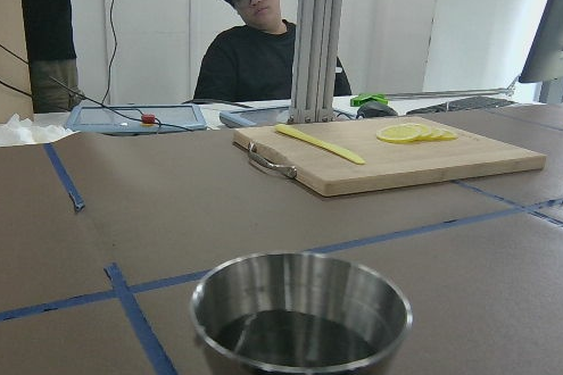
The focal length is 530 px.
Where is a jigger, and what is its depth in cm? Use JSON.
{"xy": [300, 331], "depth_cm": 20.3}
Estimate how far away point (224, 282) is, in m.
0.20
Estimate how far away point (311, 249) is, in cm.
42.7
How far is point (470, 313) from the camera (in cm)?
34.8
